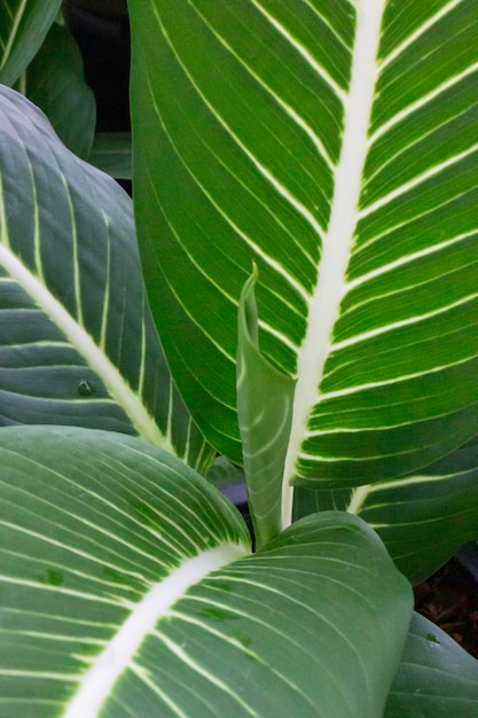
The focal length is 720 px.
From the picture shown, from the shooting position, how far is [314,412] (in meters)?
0.47

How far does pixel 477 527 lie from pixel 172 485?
0.30 m

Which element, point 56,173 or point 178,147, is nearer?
point 178,147

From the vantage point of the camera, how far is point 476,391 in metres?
0.42

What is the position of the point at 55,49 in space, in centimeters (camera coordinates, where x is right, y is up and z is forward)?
(-28, 47, 109)

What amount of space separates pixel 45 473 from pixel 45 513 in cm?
3

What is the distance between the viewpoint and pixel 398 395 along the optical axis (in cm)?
43

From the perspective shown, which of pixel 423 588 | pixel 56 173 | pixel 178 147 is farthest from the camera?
pixel 423 588

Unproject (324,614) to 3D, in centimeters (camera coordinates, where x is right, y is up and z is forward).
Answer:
(4, -12, 33)

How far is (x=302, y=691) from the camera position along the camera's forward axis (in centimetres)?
28

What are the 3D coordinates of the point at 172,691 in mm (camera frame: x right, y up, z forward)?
(-24, -121, 262)

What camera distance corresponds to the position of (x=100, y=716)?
0.80 ft

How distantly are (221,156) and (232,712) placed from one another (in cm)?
27

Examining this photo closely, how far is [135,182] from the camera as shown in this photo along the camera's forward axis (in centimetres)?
43

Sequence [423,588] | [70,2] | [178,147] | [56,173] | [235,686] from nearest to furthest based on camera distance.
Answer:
[235,686] < [178,147] < [56,173] < [423,588] < [70,2]

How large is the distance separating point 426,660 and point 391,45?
0.44m

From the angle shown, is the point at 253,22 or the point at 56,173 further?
the point at 56,173

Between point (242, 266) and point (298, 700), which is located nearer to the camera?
point (298, 700)

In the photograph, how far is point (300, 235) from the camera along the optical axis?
409mm

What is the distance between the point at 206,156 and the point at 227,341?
12 cm

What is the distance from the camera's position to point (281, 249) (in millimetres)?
415

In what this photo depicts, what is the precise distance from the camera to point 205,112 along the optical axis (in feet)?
1.27

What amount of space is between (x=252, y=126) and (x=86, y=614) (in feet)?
0.83
